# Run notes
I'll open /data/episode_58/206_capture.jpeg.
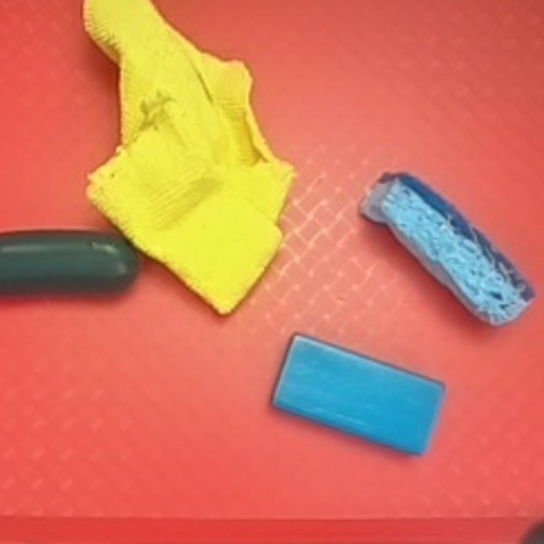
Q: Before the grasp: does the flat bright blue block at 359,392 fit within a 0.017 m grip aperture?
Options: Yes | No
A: No
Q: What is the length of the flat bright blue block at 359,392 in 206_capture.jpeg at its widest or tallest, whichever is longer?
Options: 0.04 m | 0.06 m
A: 0.06 m
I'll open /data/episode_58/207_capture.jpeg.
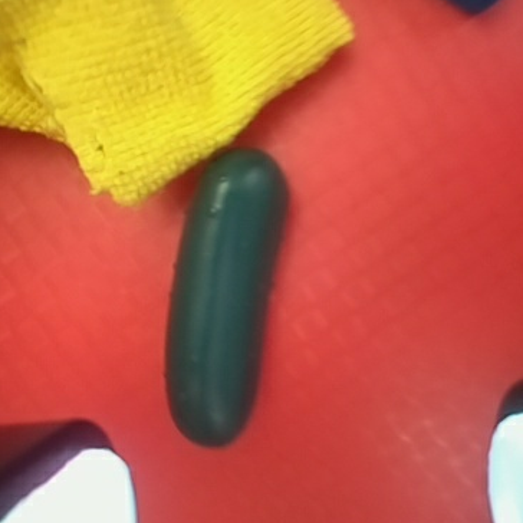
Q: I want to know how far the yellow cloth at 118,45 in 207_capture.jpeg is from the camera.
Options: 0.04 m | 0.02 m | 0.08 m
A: 0.08 m
